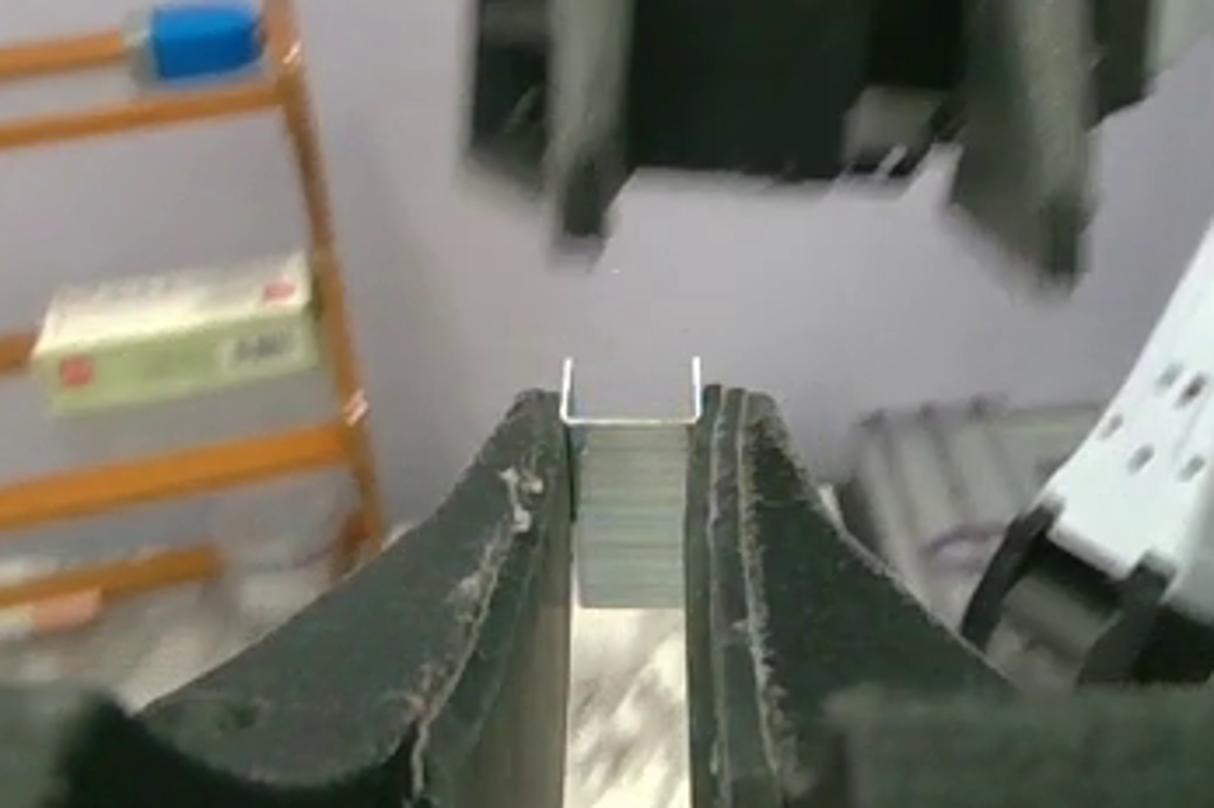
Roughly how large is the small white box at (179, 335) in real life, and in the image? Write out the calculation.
Physical size ≈ 11.2 cm
Opposite edges: (34, 356), (311, 317)
Size in the image = √((311 − 34)² + (356 − 317)²) = 280 px
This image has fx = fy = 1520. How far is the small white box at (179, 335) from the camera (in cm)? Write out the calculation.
Distance from the camera = focal length × physical size / size in the image = 1520 × 11.2 / 280 = 60.8 cm
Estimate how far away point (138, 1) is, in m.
0.726
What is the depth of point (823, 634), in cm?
8.6
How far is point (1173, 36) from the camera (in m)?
0.397
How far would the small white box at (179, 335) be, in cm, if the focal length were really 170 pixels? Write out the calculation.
Distance from the camera = focal length × physical size / size in the image = 170 × 11.2 / 280 = 6.8 cm
